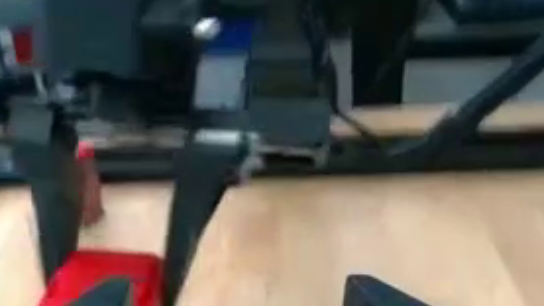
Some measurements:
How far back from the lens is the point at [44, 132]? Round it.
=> 27 cm.
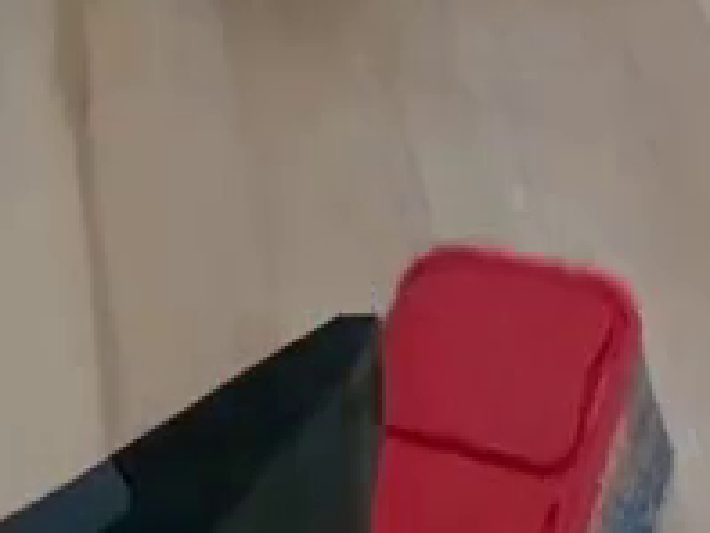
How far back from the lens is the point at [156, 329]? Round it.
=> 33 cm.
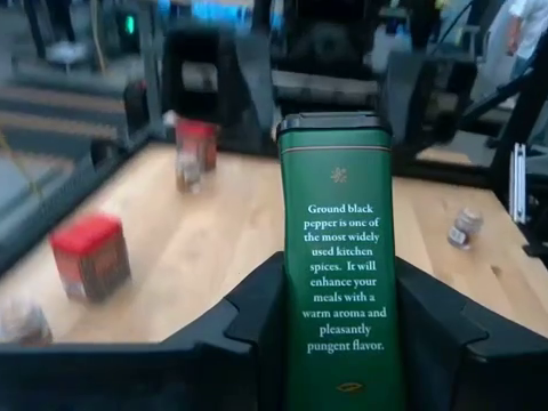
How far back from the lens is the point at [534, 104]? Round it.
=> 63 cm.
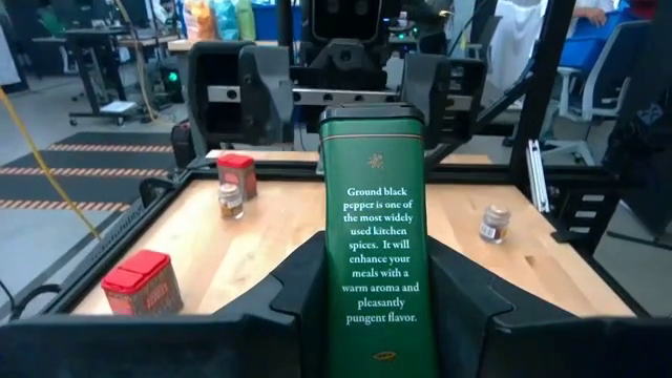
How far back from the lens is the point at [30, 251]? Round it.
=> 186 cm.
